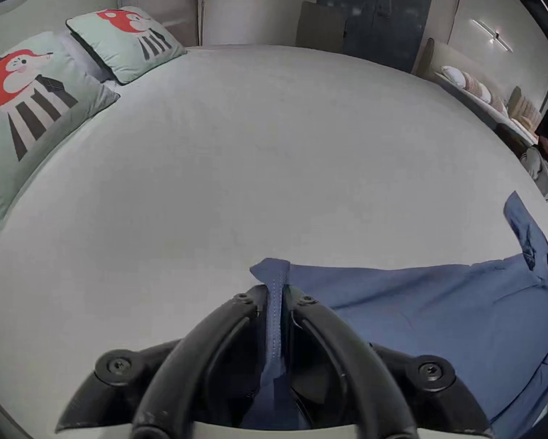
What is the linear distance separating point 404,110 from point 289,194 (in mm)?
422

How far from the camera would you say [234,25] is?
5.130ft

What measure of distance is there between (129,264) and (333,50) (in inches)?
73.00

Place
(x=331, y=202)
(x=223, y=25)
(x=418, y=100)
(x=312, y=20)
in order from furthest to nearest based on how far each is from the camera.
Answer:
(x=223, y=25), (x=312, y=20), (x=418, y=100), (x=331, y=202)

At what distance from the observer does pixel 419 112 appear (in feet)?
1.30

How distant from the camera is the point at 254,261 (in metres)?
0.16

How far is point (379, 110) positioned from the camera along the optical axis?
357 millimetres

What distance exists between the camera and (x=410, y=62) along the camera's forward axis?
1.77 meters

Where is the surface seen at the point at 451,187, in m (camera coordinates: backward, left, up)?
(-0.234, -0.271, 0.043)

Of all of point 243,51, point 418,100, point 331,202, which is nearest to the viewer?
point 331,202

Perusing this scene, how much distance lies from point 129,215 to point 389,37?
3.03 m

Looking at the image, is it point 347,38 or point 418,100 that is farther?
point 347,38

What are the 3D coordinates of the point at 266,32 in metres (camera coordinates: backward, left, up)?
(-1.644, 0.099, 2.065)

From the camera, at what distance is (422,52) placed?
62.55 inches

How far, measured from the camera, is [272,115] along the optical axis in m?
0.30

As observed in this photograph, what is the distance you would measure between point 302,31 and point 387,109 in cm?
145.7

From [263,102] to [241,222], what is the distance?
0.836 ft

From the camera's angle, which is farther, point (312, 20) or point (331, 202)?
point (312, 20)

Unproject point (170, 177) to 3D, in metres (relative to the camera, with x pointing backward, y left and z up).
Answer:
(-0.211, 0.117, 0.045)

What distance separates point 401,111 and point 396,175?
0.925 feet

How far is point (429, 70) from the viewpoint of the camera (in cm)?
161.3

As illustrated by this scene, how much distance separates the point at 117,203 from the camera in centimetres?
18.5

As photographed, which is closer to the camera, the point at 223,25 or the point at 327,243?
the point at 327,243
